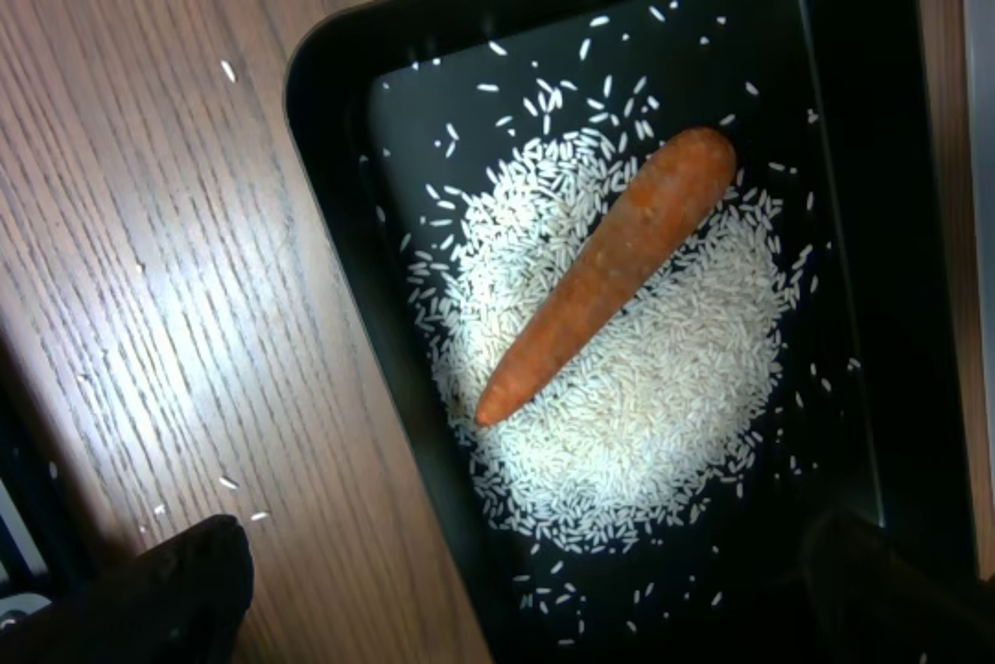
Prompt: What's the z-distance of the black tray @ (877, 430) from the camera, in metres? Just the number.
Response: 0.251

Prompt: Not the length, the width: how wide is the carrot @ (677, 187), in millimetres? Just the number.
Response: 22

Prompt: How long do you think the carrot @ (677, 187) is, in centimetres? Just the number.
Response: 12.9

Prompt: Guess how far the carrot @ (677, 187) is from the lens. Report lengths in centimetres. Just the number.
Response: 19.4

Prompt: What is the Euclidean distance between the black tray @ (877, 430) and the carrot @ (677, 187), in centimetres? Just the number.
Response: 14.5

